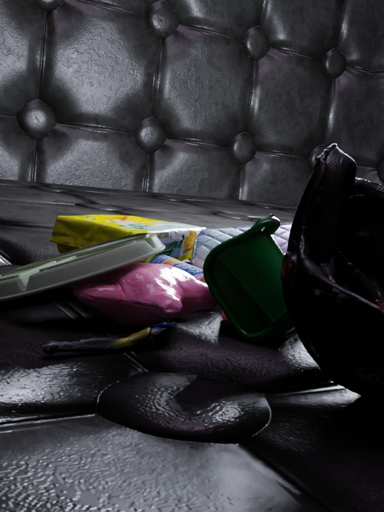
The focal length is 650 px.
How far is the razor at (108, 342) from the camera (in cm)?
67.1
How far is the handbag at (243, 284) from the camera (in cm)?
79.2
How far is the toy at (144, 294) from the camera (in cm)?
80.2
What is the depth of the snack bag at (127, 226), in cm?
106.5
